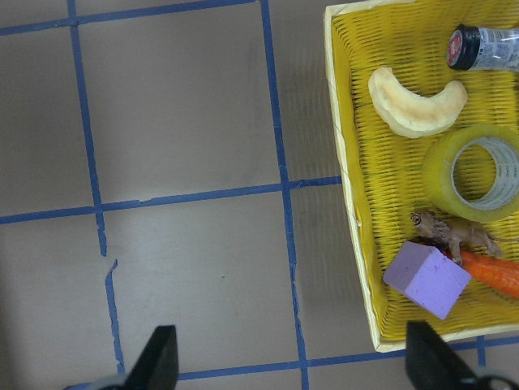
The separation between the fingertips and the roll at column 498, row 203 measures 38.1 centimetres.
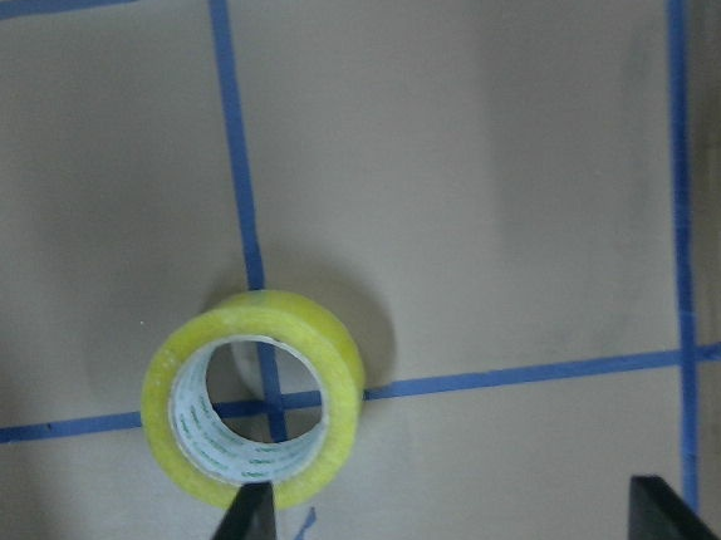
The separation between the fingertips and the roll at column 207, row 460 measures 19.1 centimetres.
